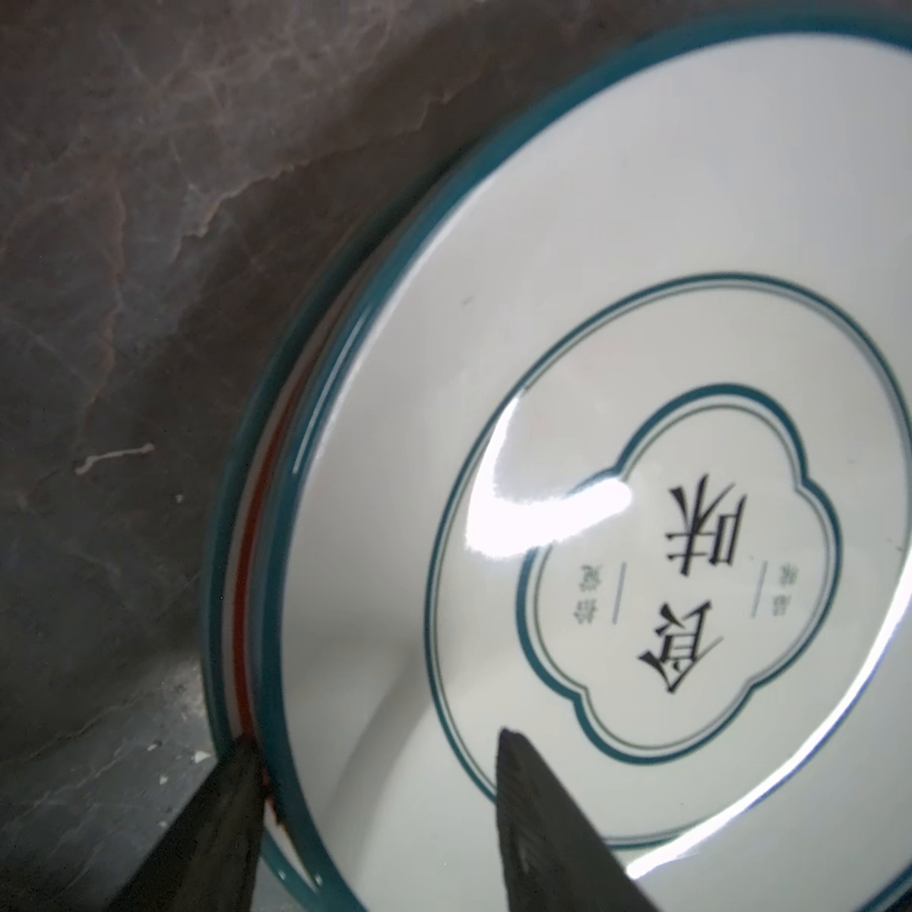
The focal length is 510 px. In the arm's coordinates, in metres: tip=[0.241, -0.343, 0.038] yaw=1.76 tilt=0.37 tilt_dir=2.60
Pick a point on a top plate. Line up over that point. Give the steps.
Top plate: at (685, 261)
Where the gripper would land: (374, 749)
Gap right in the picture: about 0.062 m
Gap up in the picture: about 0.085 m
Picture right, in the arm's axes = (cos(yaw), sin(yaw)) = (cos(1.76), sin(1.76)) = (-0.188, 0.982)
Picture up, in the arm's axes = (-sin(yaw), cos(yaw)) = (-0.982, -0.188)
Move = gap right * picture right + gap up * picture up = 0.062 * (-0.188, 0.982) + 0.085 * (-0.982, -0.188) = (-0.095, 0.045) m
New position = tip + move = (0.241, -0.343) + (-0.095, 0.045) = (0.146, -0.298) m
Length of the move = sqrt((-0.095)^2 + 0.045^2) = 0.105 m
Lined up to begin with (within 0.02 m)? 0.105 >= 0.02, so no
